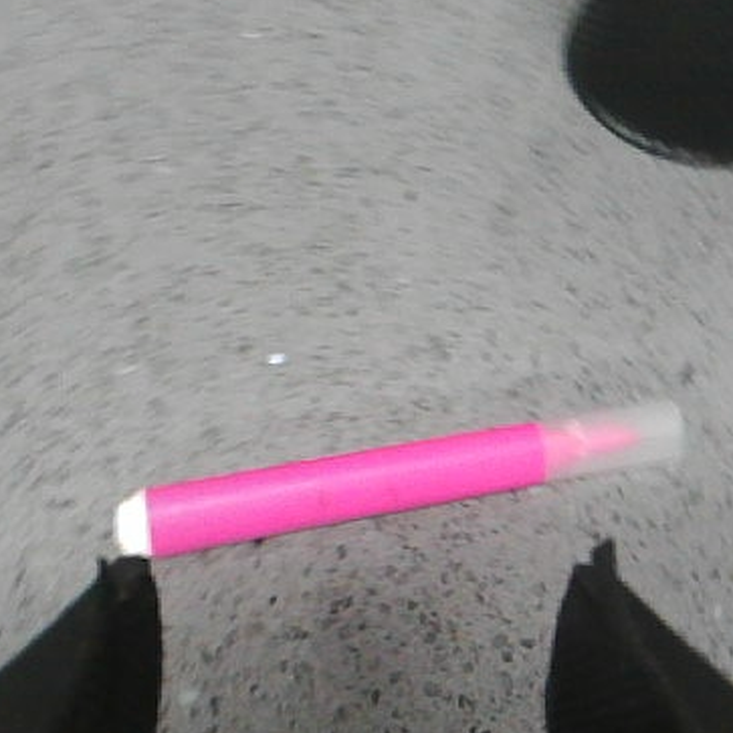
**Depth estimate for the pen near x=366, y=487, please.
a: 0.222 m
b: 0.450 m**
a

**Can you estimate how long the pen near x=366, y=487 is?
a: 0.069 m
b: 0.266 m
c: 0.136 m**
c

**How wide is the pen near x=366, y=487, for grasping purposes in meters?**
0.015 m.

